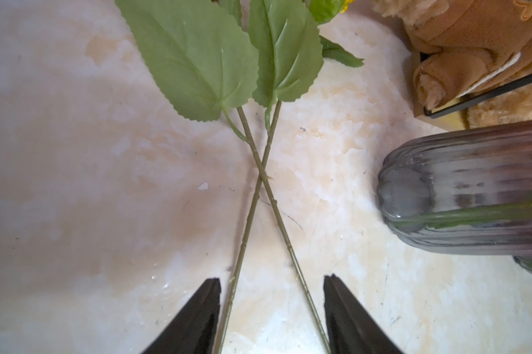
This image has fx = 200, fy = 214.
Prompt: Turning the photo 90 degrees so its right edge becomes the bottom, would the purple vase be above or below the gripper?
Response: Below

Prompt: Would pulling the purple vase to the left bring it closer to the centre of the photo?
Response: Yes

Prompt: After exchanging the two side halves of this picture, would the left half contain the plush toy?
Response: Yes

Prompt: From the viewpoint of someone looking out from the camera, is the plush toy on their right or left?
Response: Right

